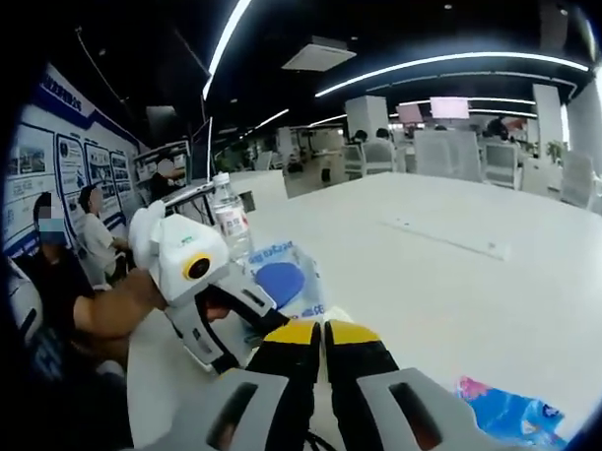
Which is the far one, the table at <457, 274> or pixel <265, 244>? Use a full sentence.

Between the table at <457, 274> and pixel <265, 244>, the one lying at greater depth is pixel <265, 244>.

depth from camera for pixel <224, 207>
Use cm. Use a full sentence.

Relative to the camera, pixel <224, 207> sits at a depth of 36.8 centimeters.

Judge whether pixel <264, 234> lies more than 24 centimeters away from the camera. (yes/no)

yes

How much further from the camera does pixel <386, 111> appear to be than pixel <293, 341>, in cm? Use a full sentence.

Relative to the camera, pixel <386, 111> is deeper than pixel <293, 341> by 432.8 centimeters.

What's the camera depth reading for pixel <246, 346>, in cm? Use a full sentence.

Pixel <246, 346> appears at a camera distance of 21.5 centimeters.

Find the depth of pixel <462, 256>. Use cm. Use a full sentence.

Relative to the camera, pixel <462, 256> sits at a depth of 27.1 centimeters.

